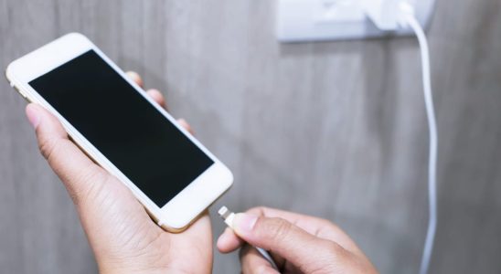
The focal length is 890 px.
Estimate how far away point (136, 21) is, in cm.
49.8
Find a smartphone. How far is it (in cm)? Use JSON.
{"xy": [122, 130], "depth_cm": 49.1}
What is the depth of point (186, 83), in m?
0.529
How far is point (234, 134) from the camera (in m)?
0.557
